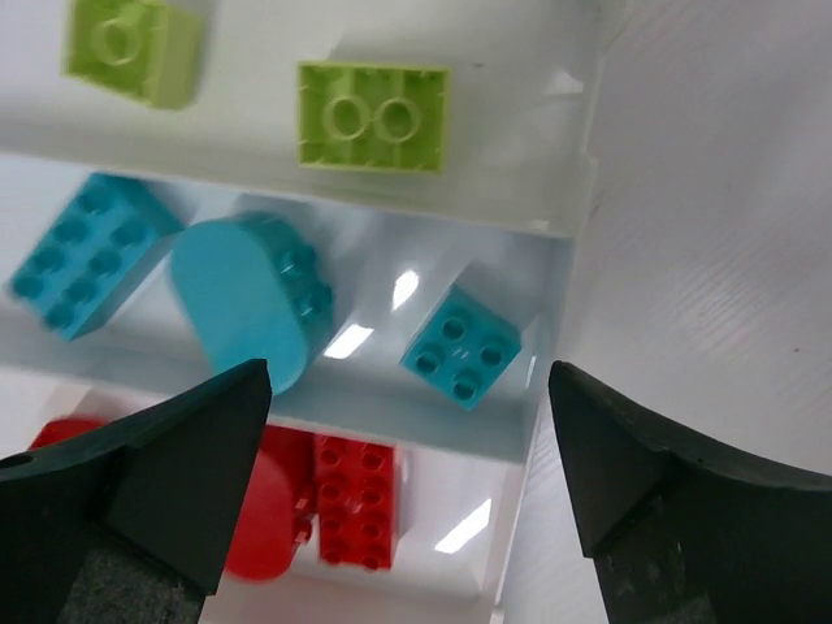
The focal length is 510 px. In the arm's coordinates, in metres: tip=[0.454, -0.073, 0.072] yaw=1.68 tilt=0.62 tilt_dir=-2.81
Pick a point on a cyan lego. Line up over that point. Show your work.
Cyan lego: at (99, 250)
Spot straight below the gripper: (424, 341)
Offset right in the picture ≈ -0.121 m
Offset up in the picture ≈ 0.029 m
Picture right, in the arm's axes = (cos(yaw), sin(yaw)) = (cos(1.68), sin(1.68)) = (-0.109, 0.994)
Picture up, in the arm's axes = (-sin(yaw), cos(yaw)) = (-0.994, -0.109)
Move = offset right × picture right + offset up × picture up = -0.121 × (-0.109, 0.994) + 0.029 × (-0.994, -0.109) = (-0.016, -0.123) m
New position = tip + move = (0.454, -0.073) + (-0.016, -0.123) = (0.438, -0.196) m
Distance to move = √((-0.016)² + (-0.123)²) = 0.124 m
Lined up already (within 0.02 m)? 0.124 ≥ 0.02, so no
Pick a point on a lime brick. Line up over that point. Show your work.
Lime brick: at (371, 117)
Spot straight below the gripper: (424, 341)
Offset right in the picture ≈ -0.017 m
Offset up in the picture ≈ 0.073 m
Picture right, in the arm's axes = (cos(yaw), sin(yaw)) = (cos(1.68), sin(1.68)) = (-0.109, 0.994)
Picture up, in the arm's axes = (-sin(yaw), cos(yaw)) = (-0.994, -0.109)
Move = offset right × picture right + offset up × picture up = -0.017 × (-0.109, 0.994) + 0.073 × (-0.994, -0.109) = (-0.071, -0.025) m
New position = tip + move = (0.454, -0.073) + (-0.071, -0.025) = (0.383, -0.098) m
Distance to move = √((-0.071)² + (-0.025)²) = 0.075 m
Lined up already (within 0.02 m)? 0.075 ≥ 0.02, so no
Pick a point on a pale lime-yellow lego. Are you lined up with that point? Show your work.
Pale lime-yellow lego: at (134, 48)
Spot straight below the gripper: (424, 341)
Offset right in the picture ≈ -0.095 m
Offset up in the picture ≈ 0.096 m
Picture right, in the arm's axes = (cos(yaw), sin(yaw)) = (cos(1.68), sin(1.68)) = (-0.109, 0.994)
Picture up, in the arm's axes = (-sin(yaw), cos(yaw)) = (-0.994, -0.109)
Move = offset right × picture right + offset up × picture up = -0.095 × (-0.109, 0.994) + 0.096 × (-0.994, -0.109) = (-0.085, -0.105) m
New position = tip + move = (0.454, -0.073) + (-0.085, -0.105) = (0.369, -0.178) m
Distance to move = √((-0.085)² + (-0.105)²) = 0.135 m
Lined up (within 0.02 m)? 0.135 ≥ 0.02, so no
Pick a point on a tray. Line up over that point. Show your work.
Tray: at (521, 59)
Spot straight below the gripper: (424, 341)
Offset right in the picture ≈ 0.028 m
Offset up in the picture ≈ 0.093 m
Picture right, in the arm's axes = (cos(yaw), sin(yaw)) = (cos(1.68), sin(1.68)) = (-0.109, 0.994)
Picture up, in the arm's axes = (-sin(yaw), cos(yaw)) = (-0.994, -0.109)
Move = offset right × picture right + offset up × picture up = 0.028 × (-0.109, 0.994) + 0.093 × (-0.994, -0.109) = (-0.095, 0.018) m
New position = tip + move = (0.454, -0.073) + (-0.095, 0.018) = (0.359, -0.055) m
Distance to move = √((-0.095)² + 0.018²) = 0.097 m
Lined up already (within 0.02 m)? 0.097 ≥ 0.02, so no
